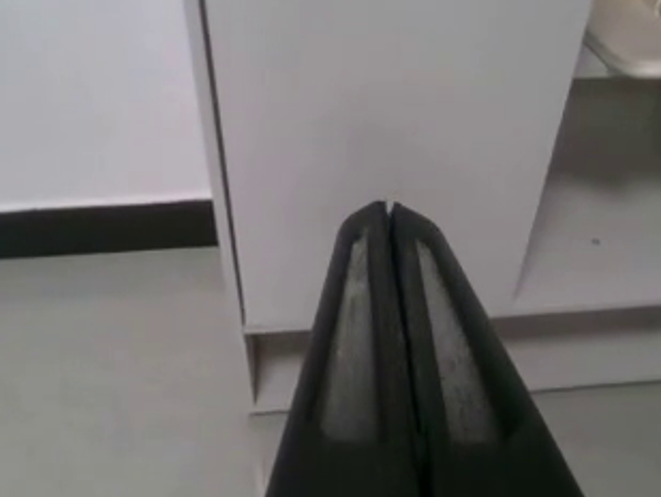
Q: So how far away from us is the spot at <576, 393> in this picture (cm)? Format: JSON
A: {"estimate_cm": 71.9}
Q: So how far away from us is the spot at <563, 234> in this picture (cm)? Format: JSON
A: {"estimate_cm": 66.6}
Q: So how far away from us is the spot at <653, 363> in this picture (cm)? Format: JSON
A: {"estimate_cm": 72.7}
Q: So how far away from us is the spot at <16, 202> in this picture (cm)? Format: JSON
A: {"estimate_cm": 78.1}
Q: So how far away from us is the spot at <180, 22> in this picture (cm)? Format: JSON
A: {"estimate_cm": 66.8}
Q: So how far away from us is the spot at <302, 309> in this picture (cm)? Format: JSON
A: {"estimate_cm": 57.1}
